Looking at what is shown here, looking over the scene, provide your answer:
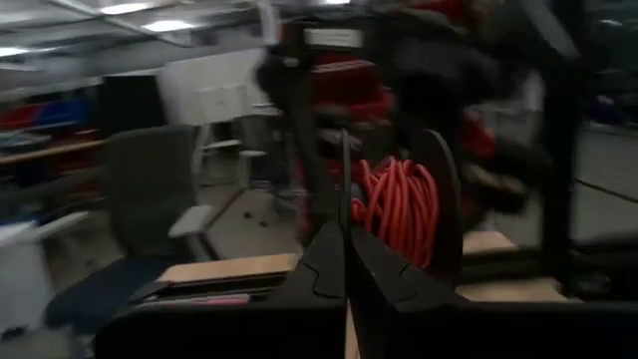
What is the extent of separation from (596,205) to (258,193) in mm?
3220

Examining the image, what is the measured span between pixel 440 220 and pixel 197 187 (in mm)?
1436

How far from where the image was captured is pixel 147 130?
1439 mm

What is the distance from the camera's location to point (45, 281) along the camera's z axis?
1921mm

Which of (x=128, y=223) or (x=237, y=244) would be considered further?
(x=237, y=244)

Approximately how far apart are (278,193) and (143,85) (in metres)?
2.228

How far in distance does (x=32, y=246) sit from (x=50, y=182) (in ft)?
5.132

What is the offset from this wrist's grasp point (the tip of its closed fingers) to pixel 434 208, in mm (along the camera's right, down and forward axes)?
(32, -9, 12)

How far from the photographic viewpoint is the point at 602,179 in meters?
2.998

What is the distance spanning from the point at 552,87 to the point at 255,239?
2554 millimetres

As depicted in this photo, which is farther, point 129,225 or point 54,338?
point 54,338

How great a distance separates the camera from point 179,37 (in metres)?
4.577

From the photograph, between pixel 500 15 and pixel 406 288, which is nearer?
pixel 406 288

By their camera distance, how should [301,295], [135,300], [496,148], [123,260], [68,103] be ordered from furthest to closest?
[68,103], [123,260], [135,300], [496,148], [301,295]

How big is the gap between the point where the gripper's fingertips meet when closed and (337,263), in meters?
0.036

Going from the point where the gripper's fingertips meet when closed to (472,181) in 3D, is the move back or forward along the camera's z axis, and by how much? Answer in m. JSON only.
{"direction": "forward", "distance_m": 0.142}

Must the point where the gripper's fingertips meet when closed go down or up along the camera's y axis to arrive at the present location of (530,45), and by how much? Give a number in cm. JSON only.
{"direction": "up", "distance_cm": 12.6}

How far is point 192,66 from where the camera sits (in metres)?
4.500

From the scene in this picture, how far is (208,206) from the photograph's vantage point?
1.246 metres

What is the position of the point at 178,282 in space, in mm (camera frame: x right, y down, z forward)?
(-284, 201, 641)

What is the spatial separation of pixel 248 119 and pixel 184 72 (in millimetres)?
1850

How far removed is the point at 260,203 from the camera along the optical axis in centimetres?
359.9

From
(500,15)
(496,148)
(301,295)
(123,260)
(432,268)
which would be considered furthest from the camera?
(123,260)

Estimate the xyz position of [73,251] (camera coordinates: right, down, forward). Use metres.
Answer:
(-1.057, 0.297, 1.360)

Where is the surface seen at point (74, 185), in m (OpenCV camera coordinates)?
(-2.464, 0.037, 3.184)

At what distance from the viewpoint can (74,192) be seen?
11.210 ft

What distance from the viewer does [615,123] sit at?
14.381 ft
